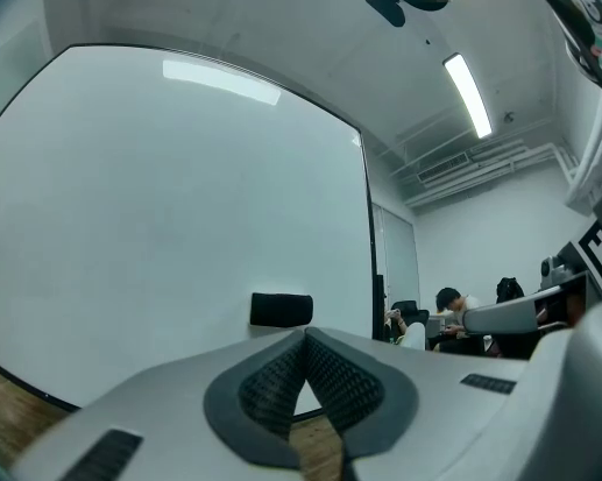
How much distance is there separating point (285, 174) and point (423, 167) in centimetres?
372.5

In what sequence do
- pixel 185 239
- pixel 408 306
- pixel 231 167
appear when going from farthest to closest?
pixel 408 306 > pixel 231 167 > pixel 185 239

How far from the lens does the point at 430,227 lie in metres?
2.862

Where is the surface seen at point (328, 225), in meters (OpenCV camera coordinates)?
(0.065, -0.036, 0.407)

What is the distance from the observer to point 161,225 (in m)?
0.236

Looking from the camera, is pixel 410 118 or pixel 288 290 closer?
pixel 288 290

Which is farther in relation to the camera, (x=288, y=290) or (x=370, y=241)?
(x=370, y=241)

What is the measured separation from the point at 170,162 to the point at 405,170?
380.9 centimetres

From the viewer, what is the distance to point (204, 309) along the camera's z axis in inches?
9.51

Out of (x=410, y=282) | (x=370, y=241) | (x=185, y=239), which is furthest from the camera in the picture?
(x=410, y=282)

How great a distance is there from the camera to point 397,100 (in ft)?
5.977

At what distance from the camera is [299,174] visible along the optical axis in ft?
1.310

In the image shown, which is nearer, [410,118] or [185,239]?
[185,239]

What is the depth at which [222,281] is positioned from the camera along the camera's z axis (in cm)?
26.7

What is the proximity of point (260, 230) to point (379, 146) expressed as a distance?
3.146 m

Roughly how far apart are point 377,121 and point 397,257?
82.36 inches

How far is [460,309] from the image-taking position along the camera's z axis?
1.435 m

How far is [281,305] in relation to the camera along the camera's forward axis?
27.1 cm

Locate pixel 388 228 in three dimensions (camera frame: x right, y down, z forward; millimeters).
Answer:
(1348, -181, 2543)

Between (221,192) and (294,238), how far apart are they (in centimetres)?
16.2

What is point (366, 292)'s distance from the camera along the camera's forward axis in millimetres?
420

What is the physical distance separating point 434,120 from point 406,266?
92.52 inches

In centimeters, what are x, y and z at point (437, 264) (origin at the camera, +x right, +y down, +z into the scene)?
(238.0, 42.9, 260.4)
